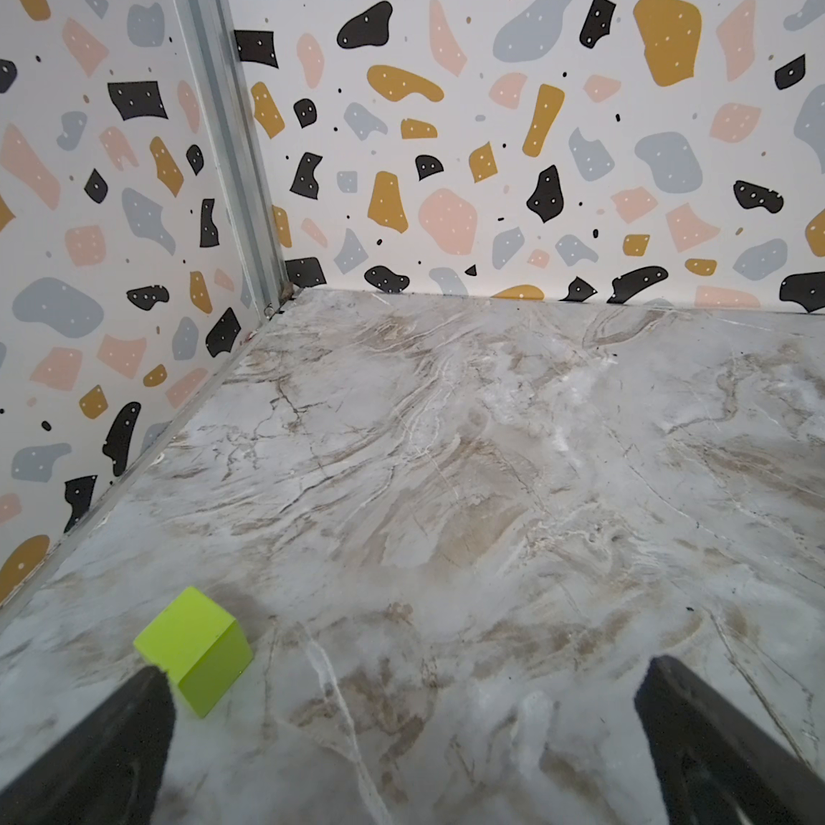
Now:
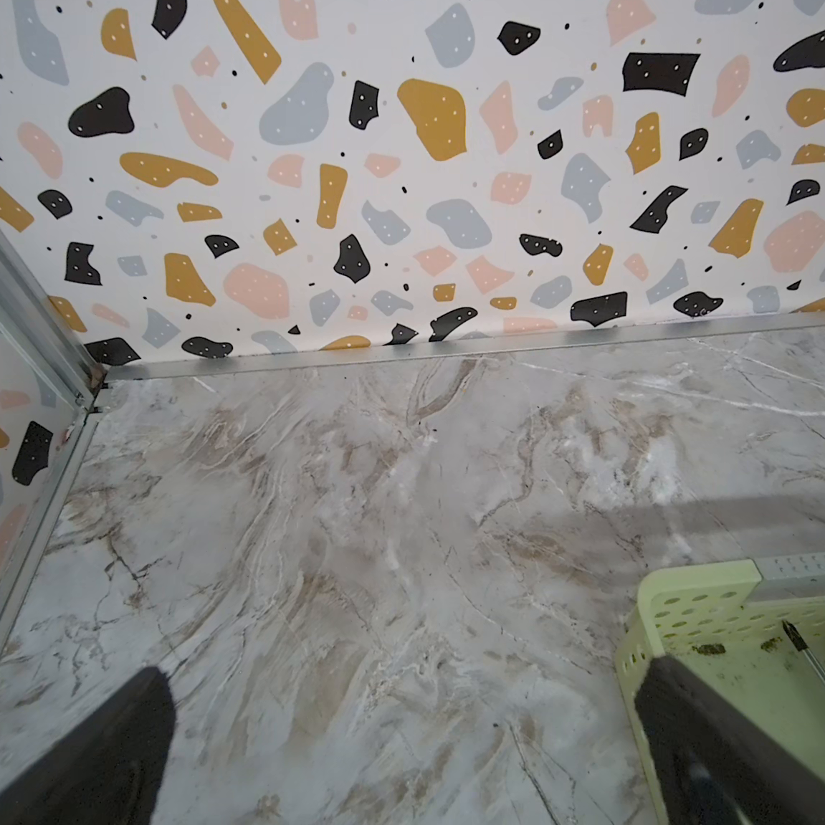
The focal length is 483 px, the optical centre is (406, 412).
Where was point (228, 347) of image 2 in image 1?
[405, 282]
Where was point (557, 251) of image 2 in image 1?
[776, 206]
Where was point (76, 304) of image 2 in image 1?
[290, 218]
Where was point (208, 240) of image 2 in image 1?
[418, 160]
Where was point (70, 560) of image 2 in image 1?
[242, 391]
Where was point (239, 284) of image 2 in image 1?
[433, 211]
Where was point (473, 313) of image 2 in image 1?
[663, 275]
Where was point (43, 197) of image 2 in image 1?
[297, 106]
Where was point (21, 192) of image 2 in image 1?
[283, 100]
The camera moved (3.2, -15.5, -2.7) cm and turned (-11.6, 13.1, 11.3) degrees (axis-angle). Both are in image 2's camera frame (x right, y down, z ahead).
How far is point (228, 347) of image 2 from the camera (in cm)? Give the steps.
Same point in image 1: (405, 282)
Lens distortion: small, but non-square pixels can throw off triangulation
Estimated depth ≈ 49.3 cm
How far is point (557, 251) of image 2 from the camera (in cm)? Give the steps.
Same point in image 1: (776, 206)
Lens distortion: small, but non-square pixels can throw off triangulation
Estimated depth ≈ 43.6 cm
